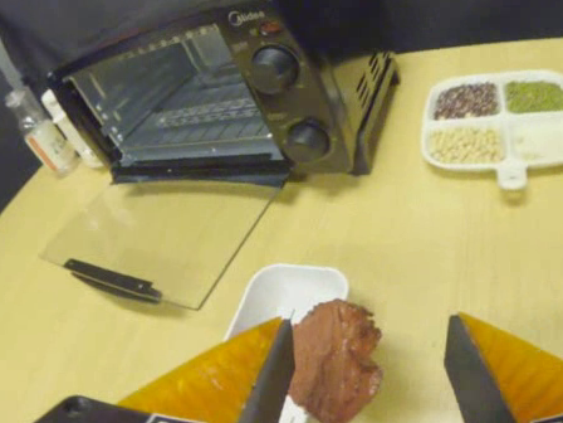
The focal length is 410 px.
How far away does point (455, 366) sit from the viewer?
12.7 centimetres

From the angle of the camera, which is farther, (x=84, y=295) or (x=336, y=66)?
(x=84, y=295)

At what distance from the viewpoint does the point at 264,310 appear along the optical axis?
0.264m

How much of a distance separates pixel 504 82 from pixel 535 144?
112mm

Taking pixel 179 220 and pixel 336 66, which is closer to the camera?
pixel 336 66

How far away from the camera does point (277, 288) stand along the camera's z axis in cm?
27.0

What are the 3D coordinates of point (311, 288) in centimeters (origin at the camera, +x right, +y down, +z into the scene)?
(1.8, 5.8, 26.5)

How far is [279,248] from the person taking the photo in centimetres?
34.5

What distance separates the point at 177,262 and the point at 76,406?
0.992 ft

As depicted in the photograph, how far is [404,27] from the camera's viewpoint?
538 millimetres

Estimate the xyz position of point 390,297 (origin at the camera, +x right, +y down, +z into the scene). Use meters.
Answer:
(0.073, 0.069, 0.272)

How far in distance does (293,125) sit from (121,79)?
28.3cm

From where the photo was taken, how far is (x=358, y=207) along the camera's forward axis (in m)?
0.343

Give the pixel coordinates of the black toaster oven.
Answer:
(234, 90)

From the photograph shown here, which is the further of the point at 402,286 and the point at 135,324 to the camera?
the point at 135,324

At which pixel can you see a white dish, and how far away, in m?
(282, 304), 0.271 m

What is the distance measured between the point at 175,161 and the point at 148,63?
0.181 meters

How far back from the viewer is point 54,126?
2.052 feet

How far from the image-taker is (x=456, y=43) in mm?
530
